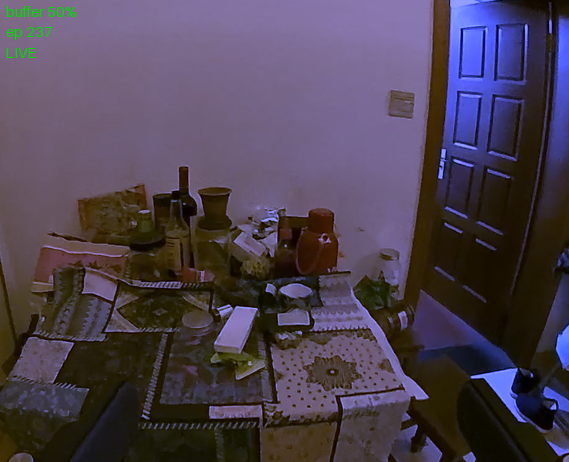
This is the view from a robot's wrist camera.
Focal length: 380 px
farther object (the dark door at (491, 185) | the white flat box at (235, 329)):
The dark door.
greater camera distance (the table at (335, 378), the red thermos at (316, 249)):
The red thermos.
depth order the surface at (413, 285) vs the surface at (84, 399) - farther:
The surface at (413, 285).
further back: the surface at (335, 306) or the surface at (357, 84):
The surface at (357, 84).
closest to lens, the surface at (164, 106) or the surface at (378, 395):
The surface at (378, 395).
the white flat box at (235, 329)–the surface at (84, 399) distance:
0.321 m.
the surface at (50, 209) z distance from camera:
1.102 m.
